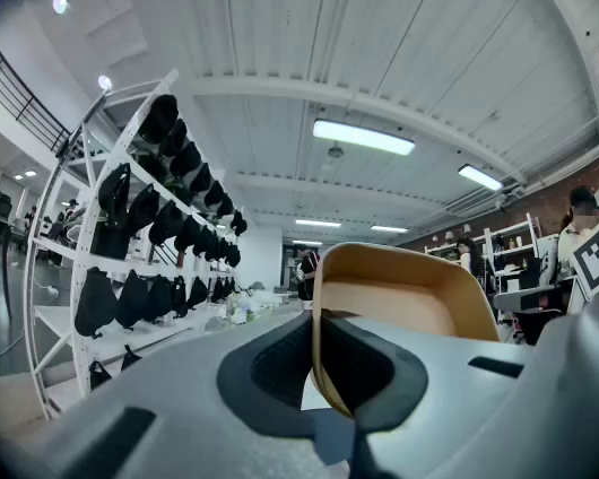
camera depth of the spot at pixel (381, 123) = 6 ft.
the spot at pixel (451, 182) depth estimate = 8 ft.
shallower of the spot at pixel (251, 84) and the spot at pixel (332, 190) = The spot at pixel (251, 84).
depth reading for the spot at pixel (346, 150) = 7 ft.
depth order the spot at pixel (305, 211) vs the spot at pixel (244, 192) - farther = The spot at pixel (305, 211).
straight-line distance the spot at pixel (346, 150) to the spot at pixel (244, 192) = 8 ft.
